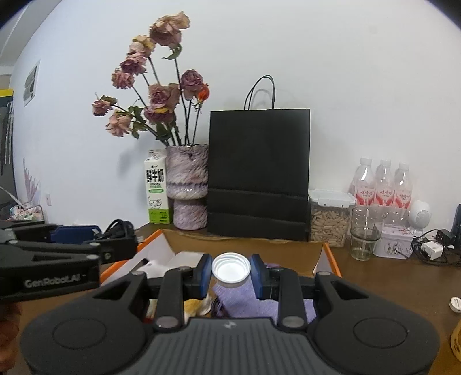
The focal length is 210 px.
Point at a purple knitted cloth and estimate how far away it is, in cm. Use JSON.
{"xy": [248, 297], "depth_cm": 28.2}
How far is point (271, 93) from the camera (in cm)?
54.0
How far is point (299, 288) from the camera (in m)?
0.079
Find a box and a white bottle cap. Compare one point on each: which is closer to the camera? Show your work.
Box: pixel (327, 251), depth: about 33.9 cm
White bottle cap: pixel (230, 267), depth: about 12.9 cm
Comparison: 12.9 < 33.9
Closer to the camera: white bottle cap
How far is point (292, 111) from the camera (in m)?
0.434
